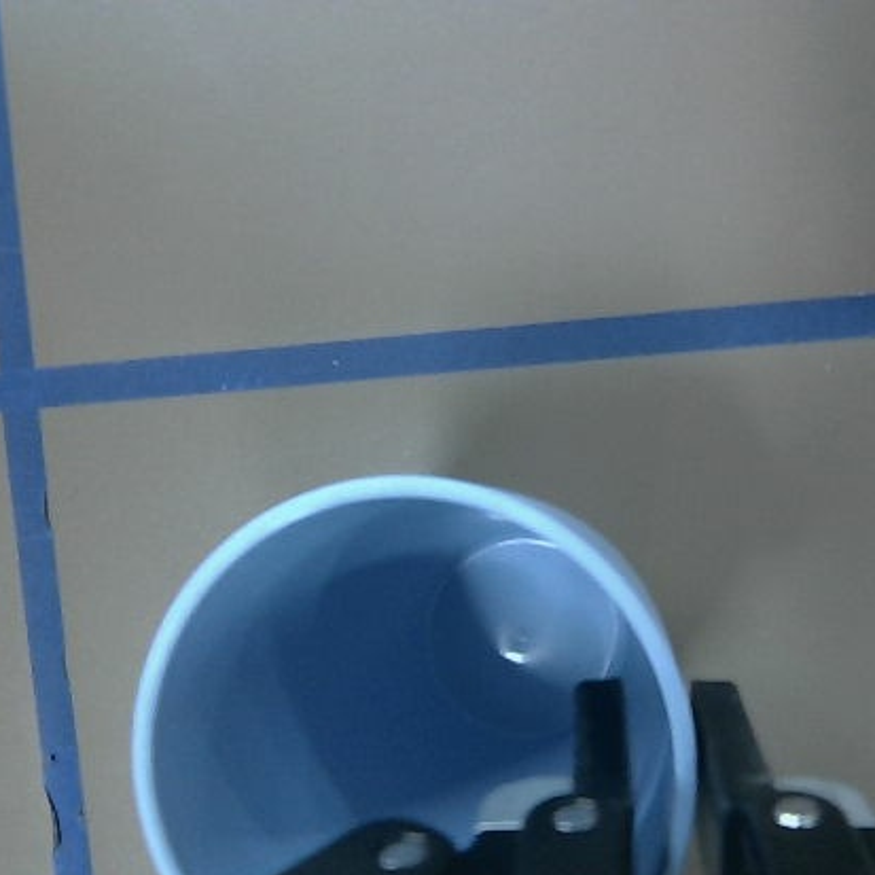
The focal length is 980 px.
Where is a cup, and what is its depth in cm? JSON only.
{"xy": [380, 651], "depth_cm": 21.5}
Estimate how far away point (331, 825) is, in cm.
18.3
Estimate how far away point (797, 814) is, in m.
0.112
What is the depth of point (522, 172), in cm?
22.9
